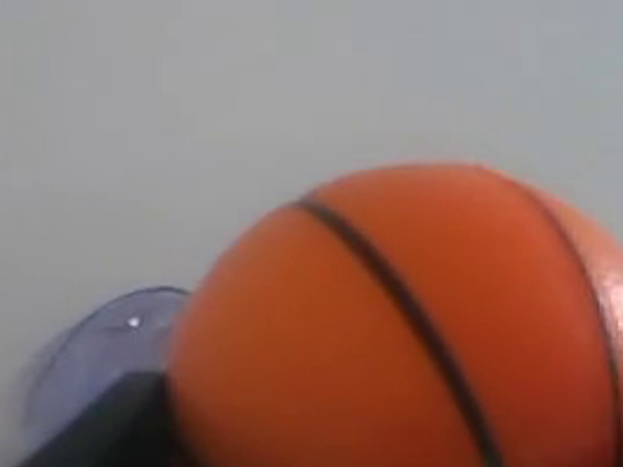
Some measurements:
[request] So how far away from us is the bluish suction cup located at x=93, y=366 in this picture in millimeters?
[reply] 213 mm.
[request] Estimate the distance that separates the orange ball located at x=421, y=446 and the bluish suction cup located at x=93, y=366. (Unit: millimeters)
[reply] 119 mm.
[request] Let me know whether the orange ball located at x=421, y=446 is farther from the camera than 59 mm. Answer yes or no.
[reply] Yes.
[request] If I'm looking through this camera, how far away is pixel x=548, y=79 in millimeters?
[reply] 252 mm.
